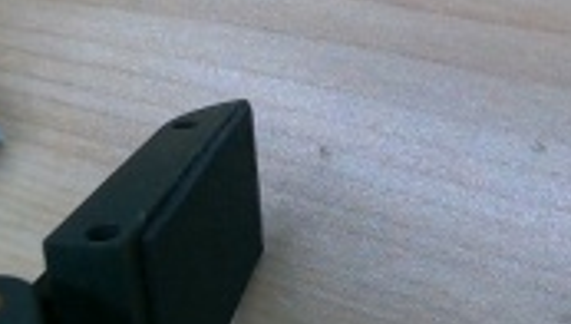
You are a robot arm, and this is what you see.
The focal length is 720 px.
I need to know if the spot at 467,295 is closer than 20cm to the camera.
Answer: yes
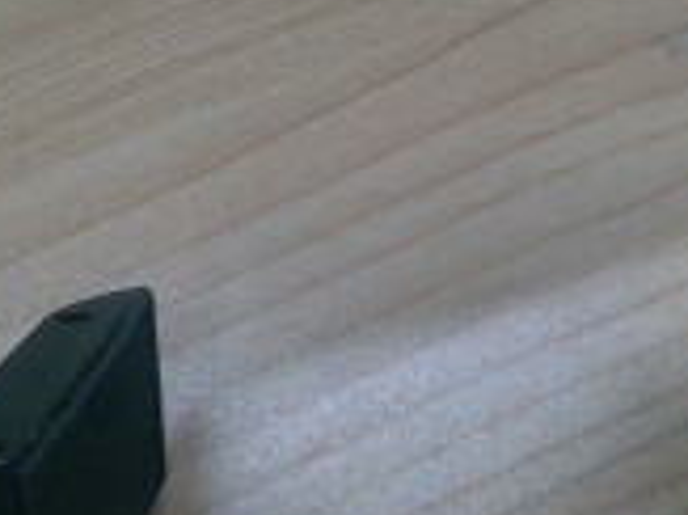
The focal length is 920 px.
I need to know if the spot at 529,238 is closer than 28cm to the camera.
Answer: yes
